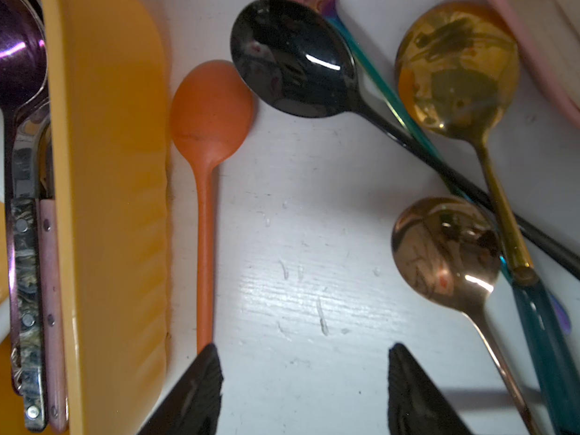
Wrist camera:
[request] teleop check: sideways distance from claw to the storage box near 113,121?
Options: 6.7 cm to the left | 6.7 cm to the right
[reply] 6.7 cm to the left
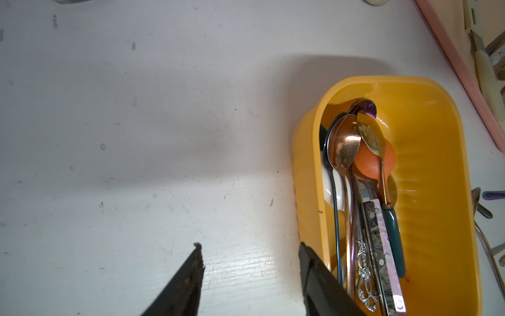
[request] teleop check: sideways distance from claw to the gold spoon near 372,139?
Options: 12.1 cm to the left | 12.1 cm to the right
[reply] 12.1 cm to the right
